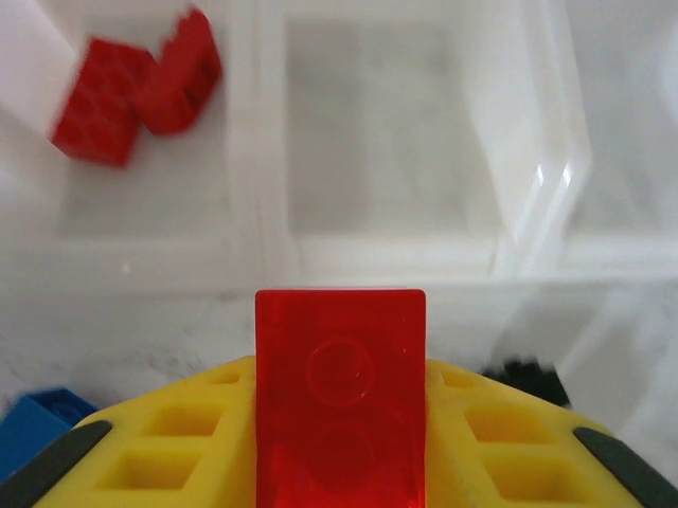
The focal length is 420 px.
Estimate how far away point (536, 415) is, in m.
0.068
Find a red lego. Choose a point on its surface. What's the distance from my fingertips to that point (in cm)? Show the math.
Where the fingertips would meet: pixel (341, 381), depth ~ 9.5 cm
Red lego: pixel (342, 362), depth ~ 7.6 cm
Ahead = object depth - fingertip depth = 7.6 - 9.5 = -1.9 cm
Right of the fingertips ~ 0.0 cm
Down from the fingertips ~ -1.0 cm
Total distance = sqrt(ahead**2 + right**2 + down**2) = sqrt((-1.9)**2 + 0.0**2 + (-1.0)**2) = 2.1 cm
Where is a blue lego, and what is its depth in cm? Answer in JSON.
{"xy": [43, 415], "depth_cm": 16.9}
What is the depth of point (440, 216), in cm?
23.4
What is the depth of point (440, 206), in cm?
23.5
